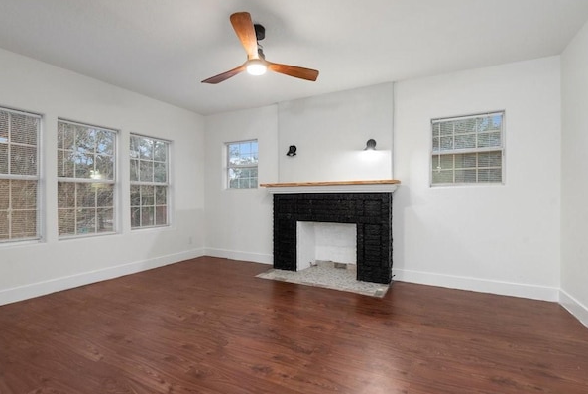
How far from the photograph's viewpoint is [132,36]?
2.71 metres

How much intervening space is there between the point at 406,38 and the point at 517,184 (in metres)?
2.08

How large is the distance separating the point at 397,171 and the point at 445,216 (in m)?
0.84

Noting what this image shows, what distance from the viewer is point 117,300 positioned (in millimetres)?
3100

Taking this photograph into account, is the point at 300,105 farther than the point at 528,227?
Yes

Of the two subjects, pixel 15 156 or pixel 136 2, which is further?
pixel 15 156

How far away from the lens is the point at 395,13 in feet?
7.82

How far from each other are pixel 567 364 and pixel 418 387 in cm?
113

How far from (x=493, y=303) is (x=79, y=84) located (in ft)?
18.2

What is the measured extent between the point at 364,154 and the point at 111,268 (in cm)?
392

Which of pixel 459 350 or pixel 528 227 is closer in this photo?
pixel 459 350

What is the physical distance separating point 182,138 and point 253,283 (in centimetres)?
295

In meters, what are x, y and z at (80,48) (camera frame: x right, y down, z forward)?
(-2.25, -1.57, 2.93)

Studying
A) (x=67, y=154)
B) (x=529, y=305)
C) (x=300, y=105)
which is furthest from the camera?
(x=300, y=105)

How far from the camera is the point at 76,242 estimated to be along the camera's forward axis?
3573 mm

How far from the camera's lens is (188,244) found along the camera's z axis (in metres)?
5.18

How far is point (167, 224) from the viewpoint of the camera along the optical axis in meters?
4.89

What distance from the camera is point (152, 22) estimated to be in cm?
249

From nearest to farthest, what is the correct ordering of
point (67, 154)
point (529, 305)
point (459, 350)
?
point (459, 350), point (529, 305), point (67, 154)

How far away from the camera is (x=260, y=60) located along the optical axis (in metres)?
2.53

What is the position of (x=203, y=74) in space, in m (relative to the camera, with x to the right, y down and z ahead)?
(-1.16, -1.57, 3.60)

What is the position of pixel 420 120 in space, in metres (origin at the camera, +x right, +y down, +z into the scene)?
(1.67, -1.01, 3.73)

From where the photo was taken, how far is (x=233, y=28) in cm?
244
